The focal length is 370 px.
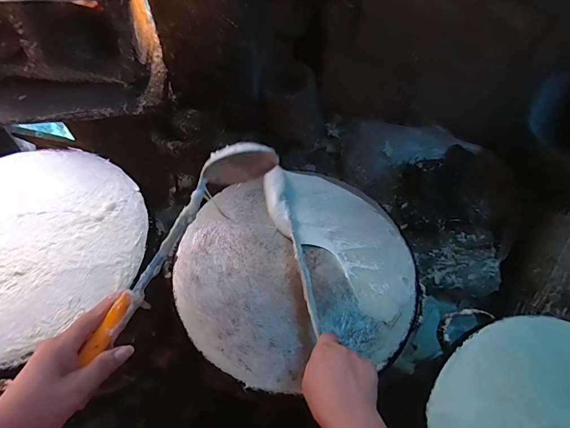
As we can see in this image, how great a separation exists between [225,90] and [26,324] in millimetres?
560

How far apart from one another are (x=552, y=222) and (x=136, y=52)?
937 mm

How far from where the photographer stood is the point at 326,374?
401mm

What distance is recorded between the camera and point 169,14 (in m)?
0.753

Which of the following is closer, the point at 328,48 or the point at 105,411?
the point at 328,48

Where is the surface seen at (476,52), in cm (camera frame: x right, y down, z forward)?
(43.8, -36.9, 84.6)

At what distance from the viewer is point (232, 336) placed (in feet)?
1.694

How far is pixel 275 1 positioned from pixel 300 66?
0.545 feet

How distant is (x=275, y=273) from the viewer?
1.844 ft

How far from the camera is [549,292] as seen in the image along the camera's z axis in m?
0.768

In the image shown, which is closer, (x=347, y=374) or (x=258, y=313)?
(x=347, y=374)

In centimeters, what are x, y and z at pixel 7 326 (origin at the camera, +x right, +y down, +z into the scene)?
(-38.5, 15.6, 51.1)

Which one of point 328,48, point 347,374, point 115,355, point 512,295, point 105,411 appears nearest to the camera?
point 115,355

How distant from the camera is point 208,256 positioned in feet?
1.900

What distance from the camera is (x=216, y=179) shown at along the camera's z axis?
1.573 ft

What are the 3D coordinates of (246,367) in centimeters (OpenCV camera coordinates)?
(-5.2, 20.8, 49.9)

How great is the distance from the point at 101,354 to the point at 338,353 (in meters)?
0.245

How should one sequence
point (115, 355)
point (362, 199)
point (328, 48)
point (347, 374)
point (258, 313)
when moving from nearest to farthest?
point (115, 355) → point (347, 374) → point (258, 313) → point (362, 199) → point (328, 48)

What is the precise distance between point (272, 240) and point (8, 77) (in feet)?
2.055

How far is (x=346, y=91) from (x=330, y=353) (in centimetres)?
79.5

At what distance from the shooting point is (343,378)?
1.296ft

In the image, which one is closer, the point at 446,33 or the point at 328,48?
the point at 446,33

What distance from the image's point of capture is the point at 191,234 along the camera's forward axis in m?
0.604
